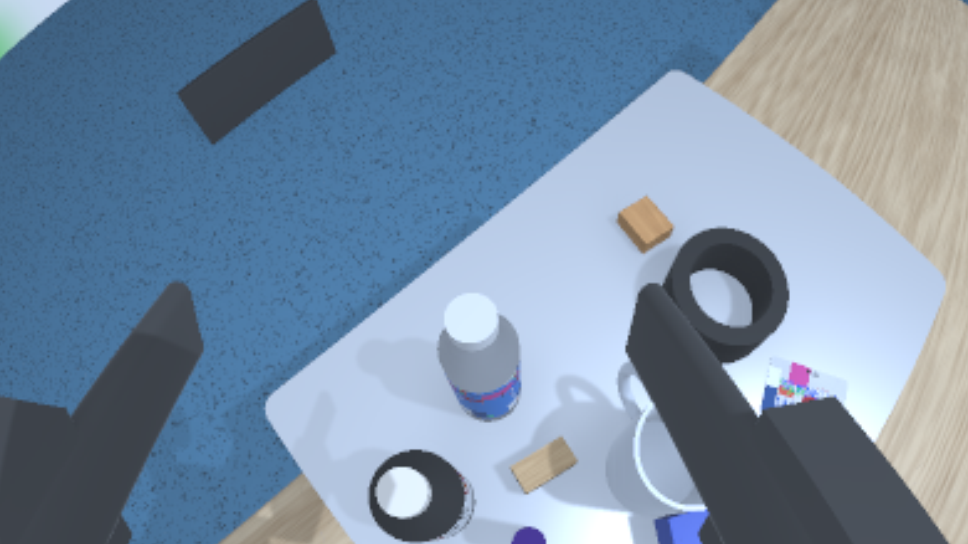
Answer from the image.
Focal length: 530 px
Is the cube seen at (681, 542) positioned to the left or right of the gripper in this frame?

right

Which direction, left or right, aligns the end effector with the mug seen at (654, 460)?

right

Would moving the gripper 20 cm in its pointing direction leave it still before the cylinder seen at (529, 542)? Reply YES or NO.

NO

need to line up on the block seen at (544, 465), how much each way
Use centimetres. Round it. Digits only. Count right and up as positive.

[+9, -23]

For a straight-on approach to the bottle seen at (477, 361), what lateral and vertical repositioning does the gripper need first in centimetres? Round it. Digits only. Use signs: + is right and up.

[+4, -12]

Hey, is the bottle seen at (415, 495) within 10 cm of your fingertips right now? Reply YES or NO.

NO

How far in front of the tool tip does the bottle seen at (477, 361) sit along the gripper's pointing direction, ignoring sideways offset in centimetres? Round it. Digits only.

14

